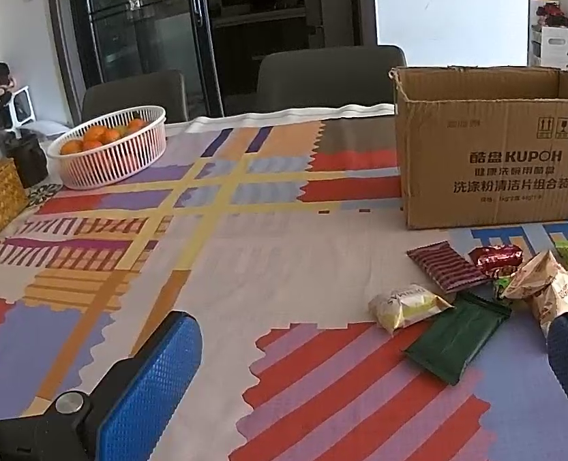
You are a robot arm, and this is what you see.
(1) Is the point at (406,399) or the point at (442,306) the nearer one? Reply in plain English.
Solution: The point at (406,399) is closer.
(2) Taking depth into account, what's the distance between the point at (545,427) and the point at (442,306)? (in cm) Reply in plain English.
Solution: roughly 13.7 centimeters
(3) how far past the point at (163,287) is the point at (326,124), depth-wise
(in cm) Reply in plain English.
Solution: My estimate is 34.8 centimeters.
(4) distance camera the point at (170,65)
(in cm) Reply in plain English.
Solution: Somewhere near 184.4 centimeters.
(5) What is the depth value of the point at (442,197)? (in cm) Reply in plain English.
Solution: Maybe 41.9 centimeters.
(6) Estimate the camera's range to the point at (545,427). (in cm) Reply in plain English.
Solution: The point at (545,427) sits about 22.5 centimeters away.
(7) dist the point at (406,399) to the point at (170,65)? (in cm) Reply in plain English.
Solution: That's roughly 191.4 centimeters.
(8) How far from the point at (163,287) is the point at (442,197)? (in cm) Reply in plain English.
Solution: About 31.6 centimeters, straight-line.
